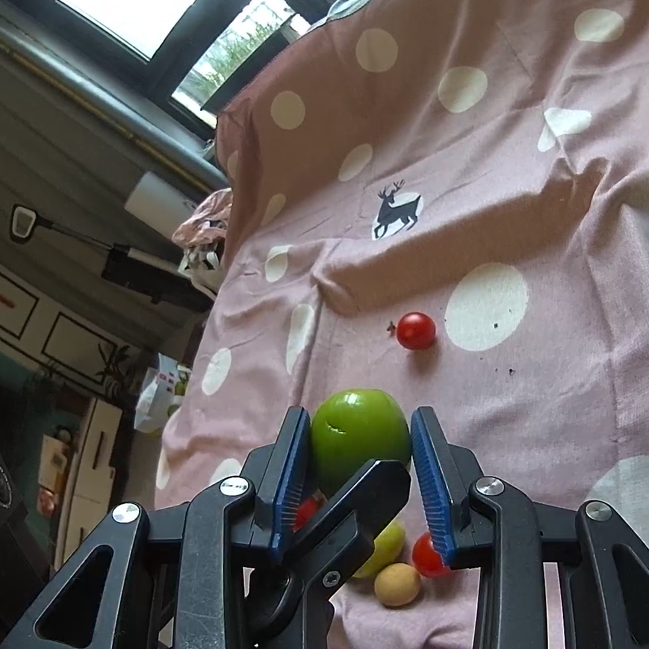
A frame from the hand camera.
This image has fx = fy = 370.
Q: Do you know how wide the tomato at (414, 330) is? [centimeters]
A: 2.9 cm.
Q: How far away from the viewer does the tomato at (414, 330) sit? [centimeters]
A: 26.4 cm.
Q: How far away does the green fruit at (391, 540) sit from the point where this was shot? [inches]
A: 7.4 in.
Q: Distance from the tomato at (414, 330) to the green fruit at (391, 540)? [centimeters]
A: 14.4 cm.
